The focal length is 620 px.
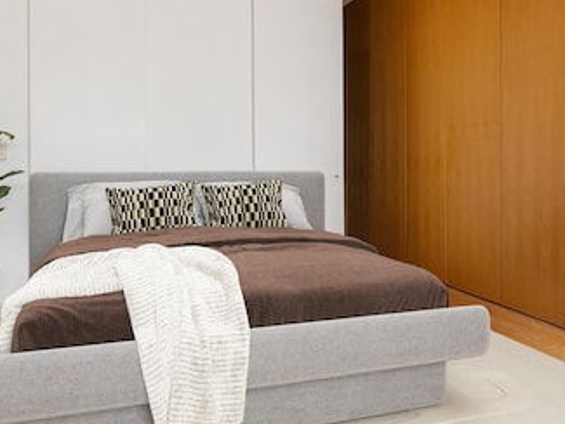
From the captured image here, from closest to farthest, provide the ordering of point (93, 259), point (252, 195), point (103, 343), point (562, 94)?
point (103, 343) → point (93, 259) → point (562, 94) → point (252, 195)

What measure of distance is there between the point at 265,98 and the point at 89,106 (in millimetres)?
1251

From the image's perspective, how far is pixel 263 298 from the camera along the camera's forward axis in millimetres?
2314

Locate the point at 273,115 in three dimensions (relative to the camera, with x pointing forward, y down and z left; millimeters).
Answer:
(4842, -752, 59)

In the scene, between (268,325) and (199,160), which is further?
(199,160)

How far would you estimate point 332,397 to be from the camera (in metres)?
2.35

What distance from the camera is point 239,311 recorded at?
223 cm

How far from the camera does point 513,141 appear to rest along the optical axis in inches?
155

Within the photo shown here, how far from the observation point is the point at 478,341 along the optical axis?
2.46 m

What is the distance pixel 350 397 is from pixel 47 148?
2.96 metres

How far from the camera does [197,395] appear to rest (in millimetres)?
2110

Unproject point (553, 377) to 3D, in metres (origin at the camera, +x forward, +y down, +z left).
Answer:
(2.77, 0.76, -1.24)

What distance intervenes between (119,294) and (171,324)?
25cm

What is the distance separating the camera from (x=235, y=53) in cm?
472

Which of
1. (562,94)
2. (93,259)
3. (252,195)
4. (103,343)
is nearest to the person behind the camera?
(103,343)

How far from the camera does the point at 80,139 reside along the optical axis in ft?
14.7

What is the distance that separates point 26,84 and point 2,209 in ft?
2.76

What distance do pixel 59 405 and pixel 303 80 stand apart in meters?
3.39

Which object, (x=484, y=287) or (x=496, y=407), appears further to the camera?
(x=484, y=287)

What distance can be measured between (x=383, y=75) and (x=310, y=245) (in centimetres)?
303

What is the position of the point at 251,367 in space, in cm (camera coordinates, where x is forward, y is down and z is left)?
(220, 53, 10)

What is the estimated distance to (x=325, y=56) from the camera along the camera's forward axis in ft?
16.2
